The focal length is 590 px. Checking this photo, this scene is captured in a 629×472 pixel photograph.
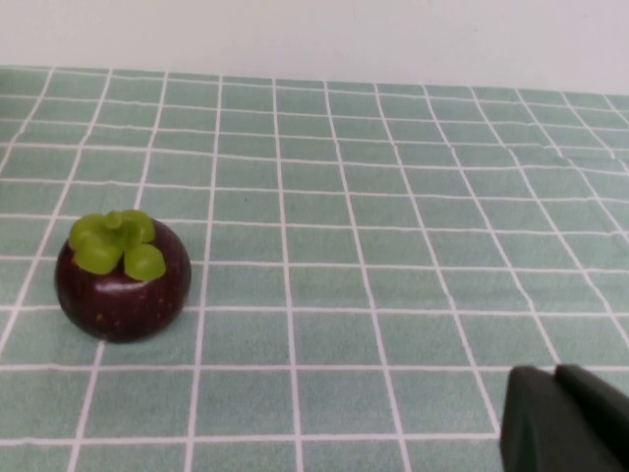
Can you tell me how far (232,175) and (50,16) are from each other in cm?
22.7

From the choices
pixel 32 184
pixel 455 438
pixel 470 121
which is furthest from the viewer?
pixel 470 121

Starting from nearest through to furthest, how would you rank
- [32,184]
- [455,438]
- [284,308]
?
[455,438]
[284,308]
[32,184]

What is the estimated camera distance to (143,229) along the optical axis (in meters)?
0.289

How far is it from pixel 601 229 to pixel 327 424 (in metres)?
0.269

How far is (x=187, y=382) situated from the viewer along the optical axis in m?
0.298

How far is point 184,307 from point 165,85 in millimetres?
271

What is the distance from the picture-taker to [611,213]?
45.3 centimetres

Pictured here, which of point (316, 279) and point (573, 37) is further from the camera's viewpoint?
point (573, 37)

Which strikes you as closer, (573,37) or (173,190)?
(173,190)

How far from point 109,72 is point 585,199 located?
1.365ft

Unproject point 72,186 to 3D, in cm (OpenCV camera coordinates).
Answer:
(-16.3, -4.2, 40.8)

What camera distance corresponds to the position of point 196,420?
283mm

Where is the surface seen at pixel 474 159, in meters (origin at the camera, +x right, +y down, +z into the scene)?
(0.133, -0.073, 0.493)

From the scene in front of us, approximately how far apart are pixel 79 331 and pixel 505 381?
0.227 meters

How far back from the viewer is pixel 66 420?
0.275 m

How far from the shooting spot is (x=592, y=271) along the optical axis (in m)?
0.398

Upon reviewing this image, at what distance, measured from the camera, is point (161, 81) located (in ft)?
1.760

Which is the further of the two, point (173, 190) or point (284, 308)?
point (173, 190)

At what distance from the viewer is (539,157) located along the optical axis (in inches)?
19.91

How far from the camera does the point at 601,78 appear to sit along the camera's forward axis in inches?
23.54

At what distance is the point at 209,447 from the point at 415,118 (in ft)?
1.191

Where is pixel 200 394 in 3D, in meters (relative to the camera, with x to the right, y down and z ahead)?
(-0.055, 0.072, 0.293)
